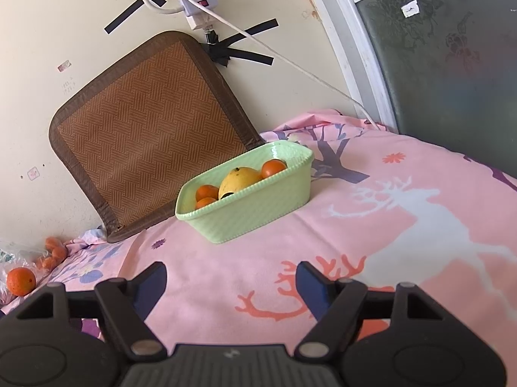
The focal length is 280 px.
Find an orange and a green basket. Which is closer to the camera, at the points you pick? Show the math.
Orange: at (20, 278), depth: about 45.4 cm
Green basket: at (275, 197), depth: about 30.3 cm
Compare the depths: 30.3 < 45.4
Answer: green basket
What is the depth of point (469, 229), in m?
0.162
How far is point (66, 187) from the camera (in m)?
0.582
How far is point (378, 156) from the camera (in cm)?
34.0
